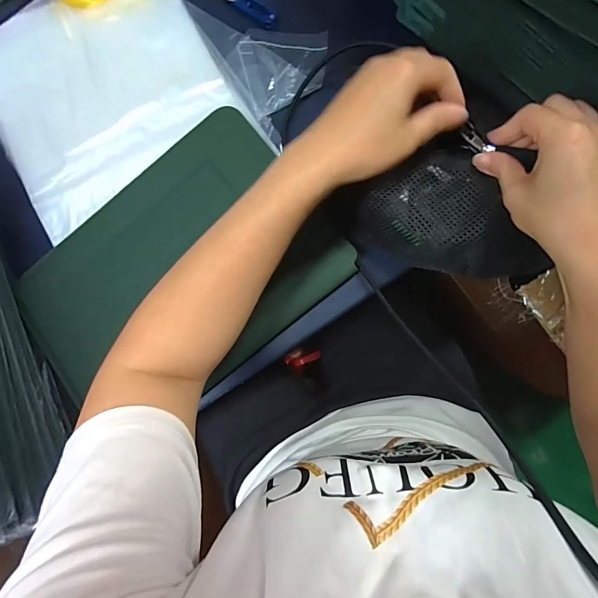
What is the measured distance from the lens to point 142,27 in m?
0.438

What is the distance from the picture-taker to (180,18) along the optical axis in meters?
0.430

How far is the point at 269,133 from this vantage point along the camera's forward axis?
407 mm

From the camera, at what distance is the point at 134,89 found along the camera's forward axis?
425 millimetres

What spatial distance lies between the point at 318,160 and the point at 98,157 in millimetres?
324

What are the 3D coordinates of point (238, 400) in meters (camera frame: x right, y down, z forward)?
(-0.093, 0.157, 0.555)

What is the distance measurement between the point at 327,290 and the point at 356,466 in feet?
0.577

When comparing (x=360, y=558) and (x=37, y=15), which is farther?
(x=37, y=15)

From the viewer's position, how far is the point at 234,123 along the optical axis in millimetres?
410

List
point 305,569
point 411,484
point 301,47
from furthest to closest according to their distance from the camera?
1. point 301,47
2. point 411,484
3. point 305,569

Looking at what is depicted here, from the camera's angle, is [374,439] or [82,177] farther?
[82,177]

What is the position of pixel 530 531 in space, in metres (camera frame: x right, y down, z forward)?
(0.130, 0.130, 0.196)

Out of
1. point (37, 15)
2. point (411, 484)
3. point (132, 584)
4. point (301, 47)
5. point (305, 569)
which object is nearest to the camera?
point (132, 584)

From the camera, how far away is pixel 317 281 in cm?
37.4

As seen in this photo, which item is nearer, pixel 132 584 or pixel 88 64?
pixel 132 584

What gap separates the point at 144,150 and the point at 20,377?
0.292 m

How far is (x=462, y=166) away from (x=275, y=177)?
0.173 m

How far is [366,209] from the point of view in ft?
1.160

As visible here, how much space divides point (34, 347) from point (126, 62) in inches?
14.27

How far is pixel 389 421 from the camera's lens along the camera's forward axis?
0.413 m

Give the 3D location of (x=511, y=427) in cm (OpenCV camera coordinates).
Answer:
(60.4, 36.2, 98.6)

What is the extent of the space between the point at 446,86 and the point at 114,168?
371 mm

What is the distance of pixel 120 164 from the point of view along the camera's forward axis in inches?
16.67
